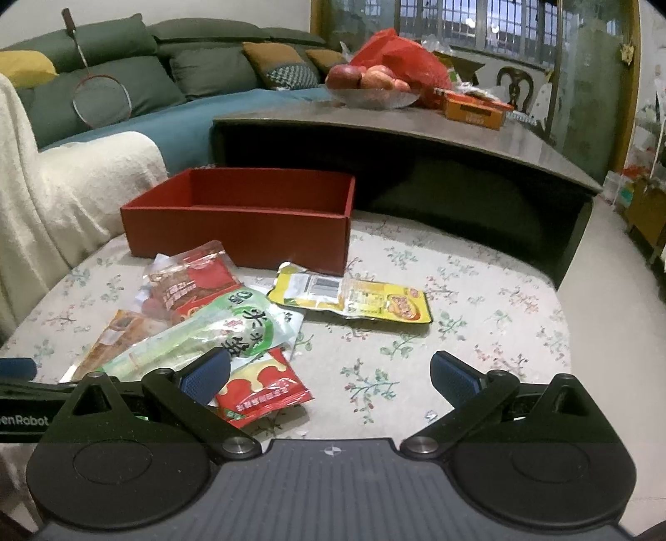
Query: How far is the spot at pixel column 500, row 129 from the spot at pixel column 218, row 142? Measure in millimeters.
Result: Around 619 mm.
Query: How far is the spot at pixel column 99, row 140 from the spot at pixel column 319, row 32? Measure in millimeters.
Result: Around 2676 mm.
Query: How far is the spot at pixel column 257, row 390 from the spot at pixel column 397, row 41? Measure in millimeters.
Result: Around 905 mm.
Query: What is the depth value of the spot at pixel column 333, row 40? Measure in millimeters.
Result: Estimated at 2260 mm.
